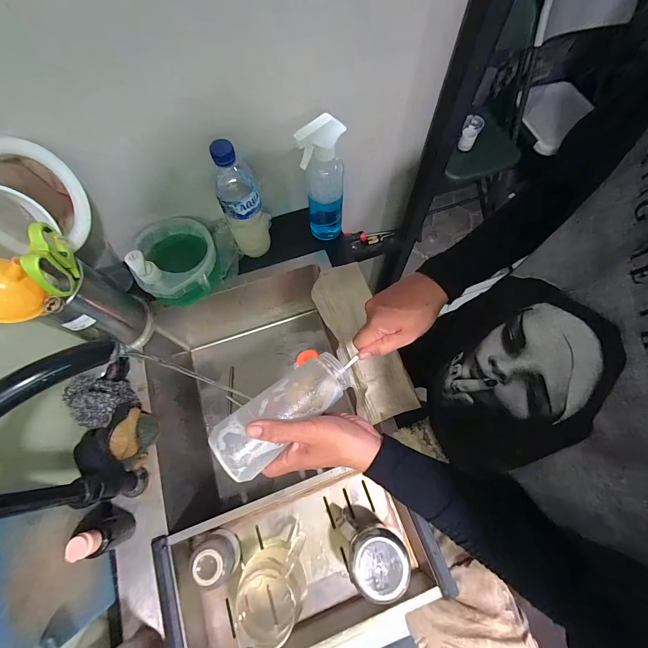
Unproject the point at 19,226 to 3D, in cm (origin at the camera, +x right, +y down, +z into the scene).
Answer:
(-38.0, -12.2, 38.2)

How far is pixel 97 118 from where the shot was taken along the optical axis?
421 millimetres

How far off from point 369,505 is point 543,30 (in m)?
2.070

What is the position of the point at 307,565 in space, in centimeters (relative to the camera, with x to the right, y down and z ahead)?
(-2.5, 37.6, 47.7)

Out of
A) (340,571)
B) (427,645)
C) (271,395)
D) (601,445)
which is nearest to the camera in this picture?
(601,445)

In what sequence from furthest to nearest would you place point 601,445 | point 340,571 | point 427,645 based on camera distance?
point 340,571, point 427,645, point 601,445

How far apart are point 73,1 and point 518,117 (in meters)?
2.046

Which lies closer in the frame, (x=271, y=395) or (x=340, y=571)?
(x=271, y=395)

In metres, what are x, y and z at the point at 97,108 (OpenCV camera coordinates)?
(-0.302, -0.289, 0.410)

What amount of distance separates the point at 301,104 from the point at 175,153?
22.1 cm

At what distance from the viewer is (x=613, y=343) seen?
8.18 inches

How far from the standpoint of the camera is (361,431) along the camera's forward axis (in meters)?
0.337

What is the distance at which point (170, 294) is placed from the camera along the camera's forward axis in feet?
1.685

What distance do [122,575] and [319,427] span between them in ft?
1.293

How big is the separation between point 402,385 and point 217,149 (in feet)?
1.474

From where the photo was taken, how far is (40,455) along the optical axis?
394 millimetres

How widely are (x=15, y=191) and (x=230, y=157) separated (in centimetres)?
24.3

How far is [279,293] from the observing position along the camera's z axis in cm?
67.8

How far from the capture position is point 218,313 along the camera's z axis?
64.6 centimetres

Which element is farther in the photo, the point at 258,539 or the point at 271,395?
the point at 258,539

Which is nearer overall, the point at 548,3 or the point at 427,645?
the point at 427,645

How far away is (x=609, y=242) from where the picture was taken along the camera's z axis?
0.218m

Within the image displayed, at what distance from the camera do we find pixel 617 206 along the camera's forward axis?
8.62 inches
